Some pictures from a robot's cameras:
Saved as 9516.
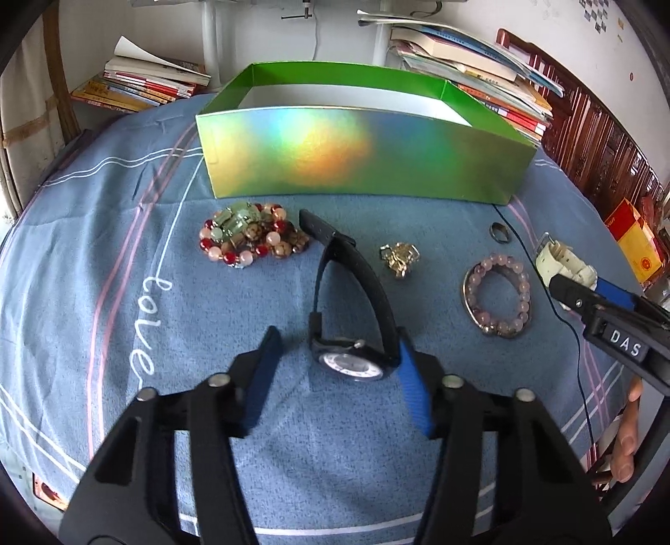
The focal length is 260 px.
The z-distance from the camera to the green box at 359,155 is 16 cm.
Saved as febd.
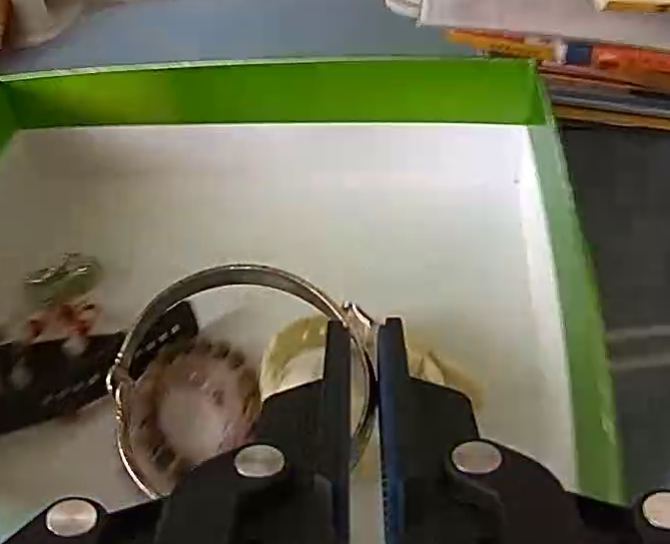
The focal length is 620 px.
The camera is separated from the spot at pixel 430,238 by 27 cm.
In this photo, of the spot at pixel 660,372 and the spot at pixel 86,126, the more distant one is the spot at pixel 86,126.
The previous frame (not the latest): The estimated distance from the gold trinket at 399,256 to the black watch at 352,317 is 4 cm.
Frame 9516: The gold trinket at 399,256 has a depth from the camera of 14 cm.
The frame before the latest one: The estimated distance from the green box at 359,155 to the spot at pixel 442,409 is 16 cm.
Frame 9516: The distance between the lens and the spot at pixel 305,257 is 16 cm.
